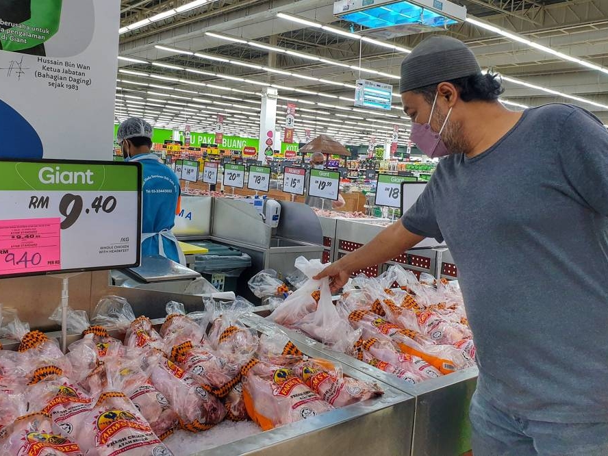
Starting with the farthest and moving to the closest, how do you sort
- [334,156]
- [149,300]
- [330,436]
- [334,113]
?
[334,156] → [334,113] → [149,300] → [330,436]

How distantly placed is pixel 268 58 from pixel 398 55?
5.28m

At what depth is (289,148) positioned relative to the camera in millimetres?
31153

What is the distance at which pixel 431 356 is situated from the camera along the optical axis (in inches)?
73.7

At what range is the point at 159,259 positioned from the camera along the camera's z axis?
2895 mm

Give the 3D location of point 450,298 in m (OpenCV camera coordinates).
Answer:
(0.73, 0.35, 2.67)

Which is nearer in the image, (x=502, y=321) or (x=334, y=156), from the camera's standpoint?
(x=502, y=321)

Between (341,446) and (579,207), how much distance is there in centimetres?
81

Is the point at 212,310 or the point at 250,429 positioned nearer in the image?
the point at 250,429

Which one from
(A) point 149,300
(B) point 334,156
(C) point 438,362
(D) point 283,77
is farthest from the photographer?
(B) point 334,156

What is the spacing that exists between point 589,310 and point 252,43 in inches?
521

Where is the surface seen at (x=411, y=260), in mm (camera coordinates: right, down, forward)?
(1203, 365, 6001)

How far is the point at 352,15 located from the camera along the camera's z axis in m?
5.48

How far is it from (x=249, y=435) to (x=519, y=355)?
699mm

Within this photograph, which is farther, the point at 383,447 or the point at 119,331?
the point at 119,331

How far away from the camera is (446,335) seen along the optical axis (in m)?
2.12

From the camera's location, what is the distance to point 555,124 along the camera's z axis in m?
1.27

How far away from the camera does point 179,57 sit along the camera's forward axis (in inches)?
771

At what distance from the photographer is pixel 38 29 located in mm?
1981

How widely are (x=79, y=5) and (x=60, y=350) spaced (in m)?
1.32

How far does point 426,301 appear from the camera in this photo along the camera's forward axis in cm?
256

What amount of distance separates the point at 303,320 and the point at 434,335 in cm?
53

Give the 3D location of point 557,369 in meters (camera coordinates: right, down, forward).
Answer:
(0.61, 0.34, 1.29)
